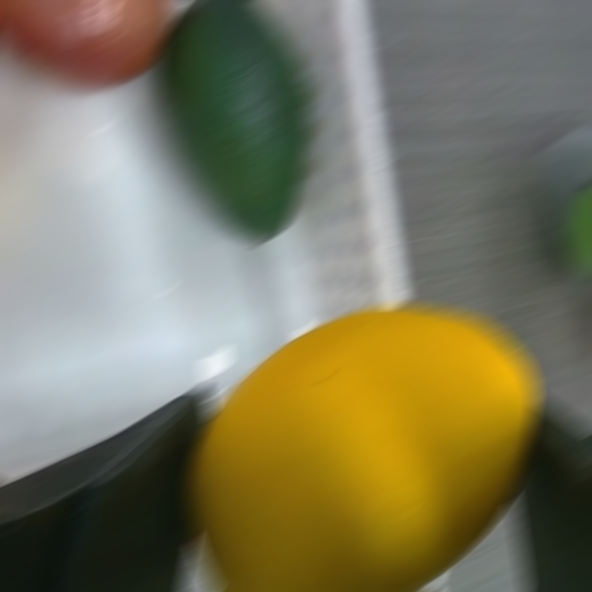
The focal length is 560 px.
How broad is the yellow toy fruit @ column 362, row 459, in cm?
5.6cm
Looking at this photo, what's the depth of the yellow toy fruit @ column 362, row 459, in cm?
10.3cm
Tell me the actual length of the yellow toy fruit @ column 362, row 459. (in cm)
8.0cm
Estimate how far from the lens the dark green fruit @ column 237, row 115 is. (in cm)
21.3cm
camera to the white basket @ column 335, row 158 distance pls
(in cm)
23.2cm
